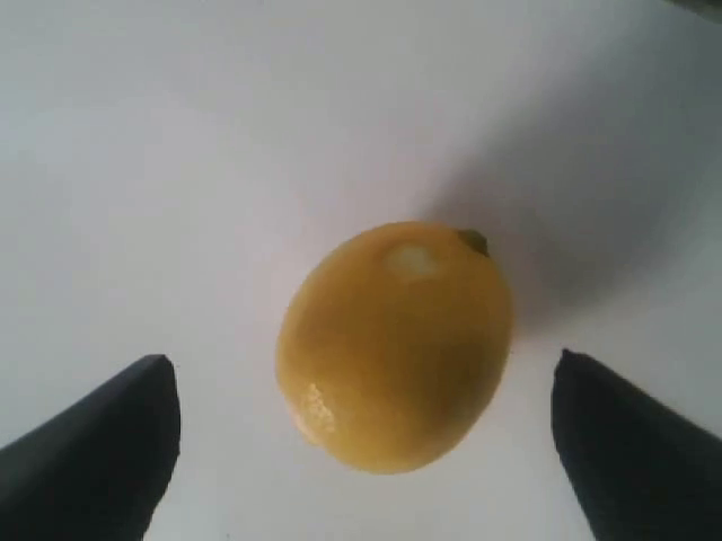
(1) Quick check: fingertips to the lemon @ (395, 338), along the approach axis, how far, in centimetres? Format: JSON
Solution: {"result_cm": 0.5}
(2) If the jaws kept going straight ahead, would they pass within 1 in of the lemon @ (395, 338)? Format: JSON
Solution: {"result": true}
